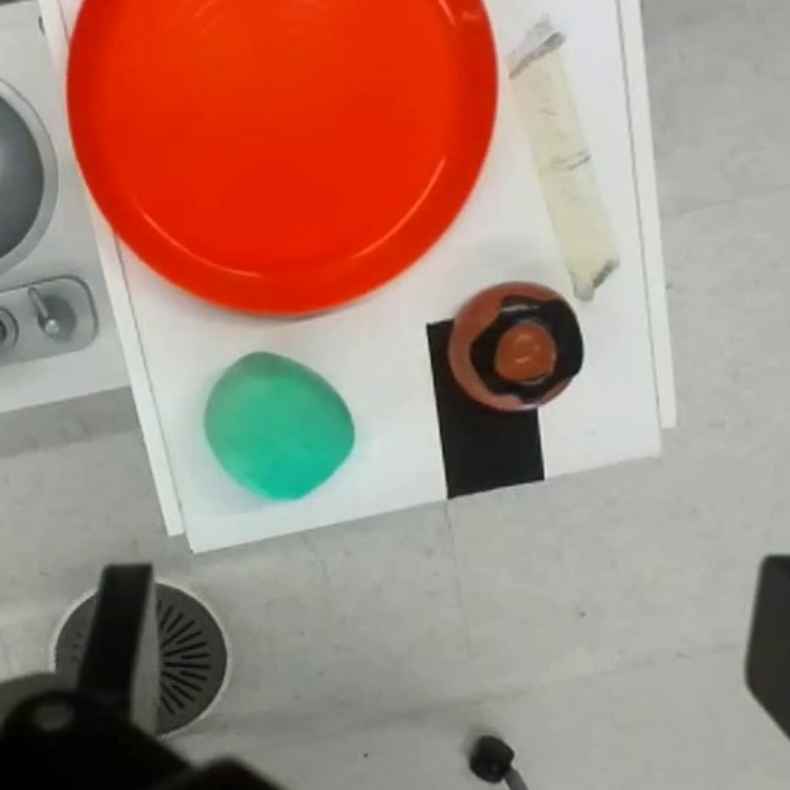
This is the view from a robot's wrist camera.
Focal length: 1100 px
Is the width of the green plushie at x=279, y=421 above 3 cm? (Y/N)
Y
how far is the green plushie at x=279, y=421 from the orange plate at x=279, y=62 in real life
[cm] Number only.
16
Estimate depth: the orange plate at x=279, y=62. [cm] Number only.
47
